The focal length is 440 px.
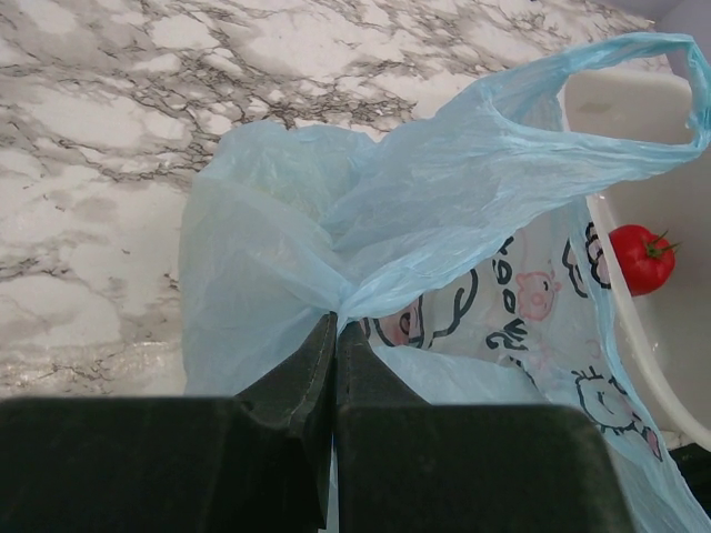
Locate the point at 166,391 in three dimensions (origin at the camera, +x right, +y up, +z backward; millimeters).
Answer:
(-136, -84, -305)

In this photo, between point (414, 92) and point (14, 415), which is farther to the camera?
point (414, 92)

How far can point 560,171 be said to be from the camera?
0.671 ft

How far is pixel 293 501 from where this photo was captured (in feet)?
0.199

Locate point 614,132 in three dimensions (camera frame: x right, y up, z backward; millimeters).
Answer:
(303, 165, -510)

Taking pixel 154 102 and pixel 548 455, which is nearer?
pixel 548 455

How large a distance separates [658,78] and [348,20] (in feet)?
1.117

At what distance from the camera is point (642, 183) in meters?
0.537

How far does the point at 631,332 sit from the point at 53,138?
1.456 feet

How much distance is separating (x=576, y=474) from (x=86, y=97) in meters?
0.419

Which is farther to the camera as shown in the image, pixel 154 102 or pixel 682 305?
pixel 682 305

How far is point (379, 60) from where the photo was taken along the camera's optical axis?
0.489 metres

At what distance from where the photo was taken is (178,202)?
34.8 cm

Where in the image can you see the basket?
[609, 227]

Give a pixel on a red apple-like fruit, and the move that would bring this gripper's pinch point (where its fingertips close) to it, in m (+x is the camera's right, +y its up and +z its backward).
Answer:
(641,257), offset (0.316, 0.035, -0.322)

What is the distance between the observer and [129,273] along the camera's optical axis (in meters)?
0.318

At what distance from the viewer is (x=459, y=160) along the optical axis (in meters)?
0.213

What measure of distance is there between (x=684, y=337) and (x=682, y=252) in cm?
9.9

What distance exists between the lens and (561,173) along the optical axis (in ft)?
0.670
